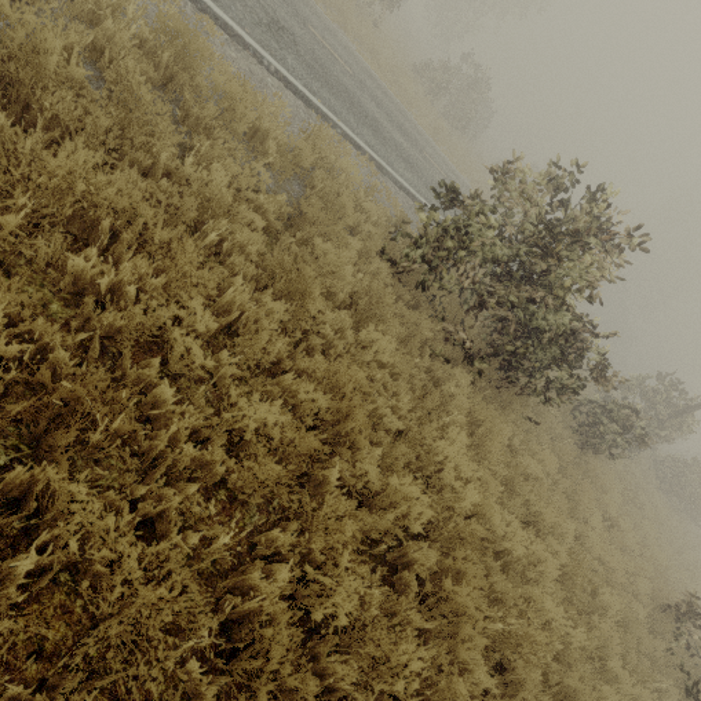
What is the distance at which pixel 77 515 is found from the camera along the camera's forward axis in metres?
2.16

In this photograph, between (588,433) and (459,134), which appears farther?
(459,134)

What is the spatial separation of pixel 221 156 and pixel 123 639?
4.66 m

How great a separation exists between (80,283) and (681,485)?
1114 inches

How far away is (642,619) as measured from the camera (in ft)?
28.7

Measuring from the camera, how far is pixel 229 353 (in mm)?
3955

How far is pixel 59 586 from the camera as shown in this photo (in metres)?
2.29

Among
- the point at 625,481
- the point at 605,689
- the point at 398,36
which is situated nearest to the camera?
the point at 605,689

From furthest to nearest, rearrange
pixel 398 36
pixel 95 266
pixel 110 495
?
1. pixel 398 36
2. pixel 95 266
3. pixel 110 495

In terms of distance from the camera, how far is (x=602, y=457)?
571 inches

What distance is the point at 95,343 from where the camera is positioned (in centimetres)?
303

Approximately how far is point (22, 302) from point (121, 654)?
2171mm

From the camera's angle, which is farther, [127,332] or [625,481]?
[625,481]

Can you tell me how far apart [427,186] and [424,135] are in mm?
6183

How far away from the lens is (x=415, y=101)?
2038 centimetres

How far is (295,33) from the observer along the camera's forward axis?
10.2 meters

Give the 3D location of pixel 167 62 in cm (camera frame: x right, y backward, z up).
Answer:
(-210, -518, 326)

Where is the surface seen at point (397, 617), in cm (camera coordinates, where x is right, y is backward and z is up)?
(38, -353, -222)

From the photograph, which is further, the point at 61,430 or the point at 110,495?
the point at 110,495

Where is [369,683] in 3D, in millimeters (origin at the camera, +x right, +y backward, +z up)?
(150, -3337, -2647)

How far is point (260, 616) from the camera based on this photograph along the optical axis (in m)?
2.77

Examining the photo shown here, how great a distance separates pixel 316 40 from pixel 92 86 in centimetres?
866

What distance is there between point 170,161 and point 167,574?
3881 mm
